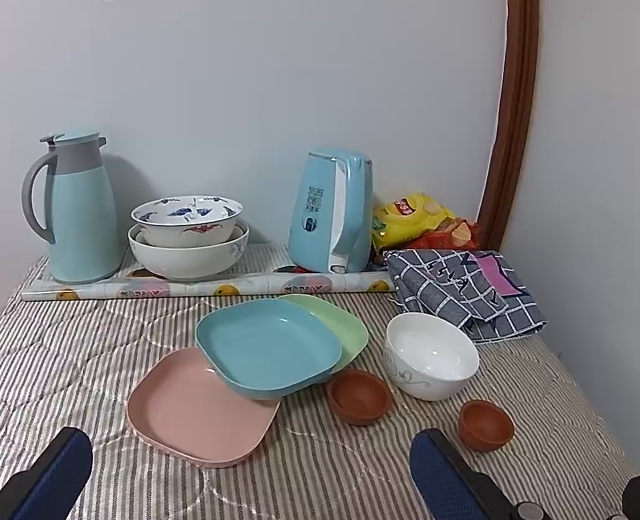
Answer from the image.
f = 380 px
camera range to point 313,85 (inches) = 25.9
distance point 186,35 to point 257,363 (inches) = 21.8
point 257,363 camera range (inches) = 15.4
